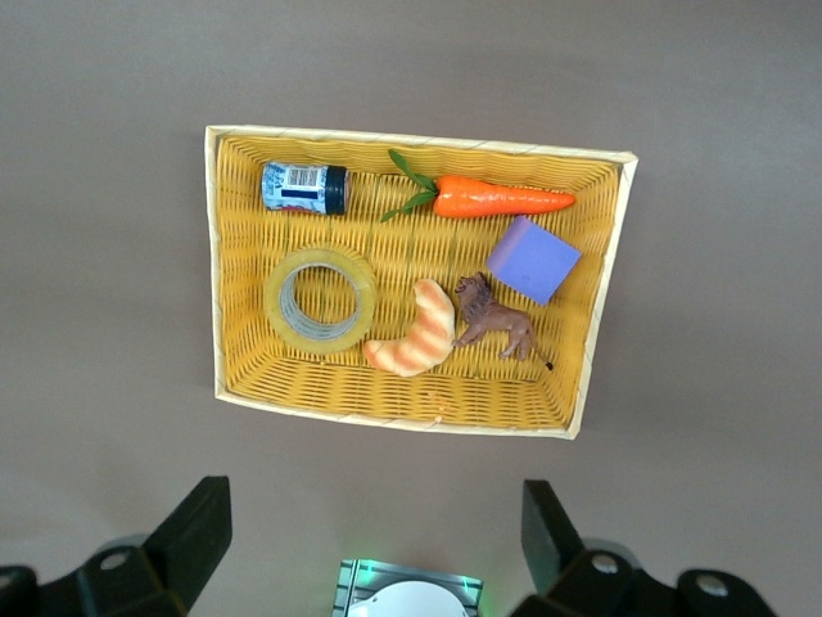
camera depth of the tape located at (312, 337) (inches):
21
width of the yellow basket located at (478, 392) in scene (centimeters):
38
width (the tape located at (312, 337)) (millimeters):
113
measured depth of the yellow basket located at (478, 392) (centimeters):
56
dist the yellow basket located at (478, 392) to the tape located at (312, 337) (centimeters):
19
